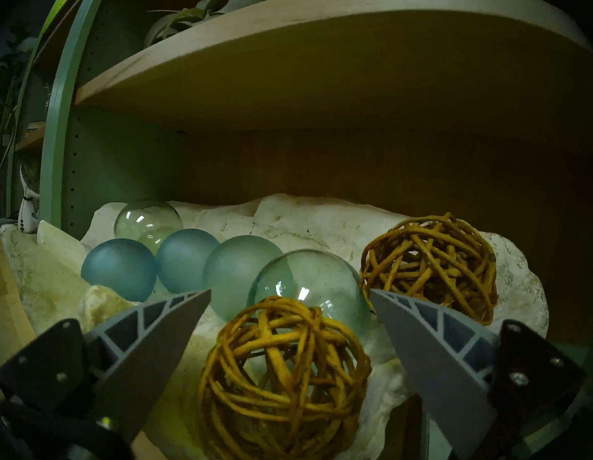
**Question:** Estimate depth: the spot at pixel (236, 283). (Unit: centimeters) Use a full sentence.
**Answer:** The range from the camera to the spot at pixel (236, 283) is 23.4 cm.

**Question:** From the camera, how far is the spot at pixel (155, 92) in centimeters? Use a full sentence.
**Answer:** The camera is separated from the spot at pixel (155, 92) by 27.9 cm.

**Question:** How much extra depth does the spot at pixel (500, 322) have over the spot at pixel (373, 454) in centimeters? Use a full sentence.
**Answer:** Along the optical axis, the spot at pixel (500, 322) is offset behind the spot at pixel (373, 454) by 4.3 cm.

**Question:** Straight-line distance, the spot at pixel (261, 142) to the spot at pixel (297, 432) in centimeters? Use a full sentence.
**Answer:** Going straight from the spot at pixel (261, 142) to the spot at pixel (297, 432) covers 47.2 cm.

**Question:** Distance of the spot at pixel (297, 432) from the lens in centimeters? Use a full sentence.
**Answer:** In this image, the depth of the spot at pixel (297, 432) is roughly 7.5 cm.

**Question:** How far are the spot at pixel (431, 126) and the spot at pixel (155, 92) from each other in centimeters? Use a full sentence.
**Answer:** distance from the spot at pixel (431, 126) to the spot at pixel (155, 92) is roughly 37.9 cm

**Question:** Estimate how far from the lens the spot at pixel (261, 142) is. (Unit: centimeters) Use a full sentence.
**Answer:** The distance from the camera to the spot at pixel (261, 142) is 47.1 cm.

